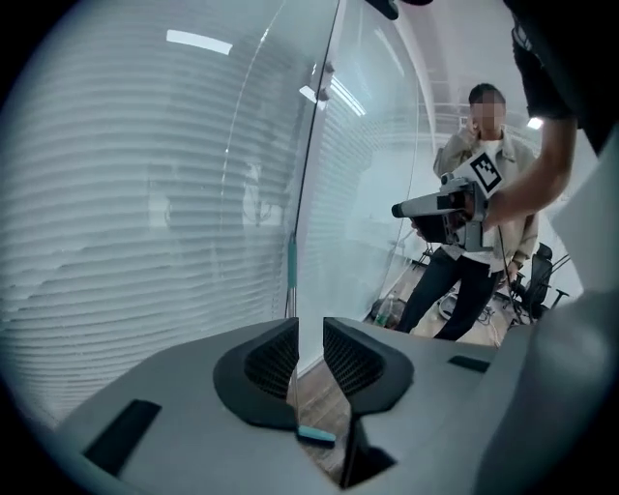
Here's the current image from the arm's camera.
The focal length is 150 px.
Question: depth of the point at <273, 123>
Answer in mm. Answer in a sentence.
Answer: The camera sees the point at <273, 123> at a depth of 226 millimetres.

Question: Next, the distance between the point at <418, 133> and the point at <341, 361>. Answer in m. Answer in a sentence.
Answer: The distance of the point at <418, 133> from the point at <341, 361> is about 1.798 metres.

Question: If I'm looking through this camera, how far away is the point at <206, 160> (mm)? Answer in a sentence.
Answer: The point at <206, 160> appears at a camera distance of 181 millimetres.

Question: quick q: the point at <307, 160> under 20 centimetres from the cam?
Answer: no

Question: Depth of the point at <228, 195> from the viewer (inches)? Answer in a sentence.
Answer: The distance from the camera to the point at <228, 195> is 9.1 inches.

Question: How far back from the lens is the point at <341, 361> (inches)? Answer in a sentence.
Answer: The point at <341, 361> appears at a camera distance of 3.2 inches.

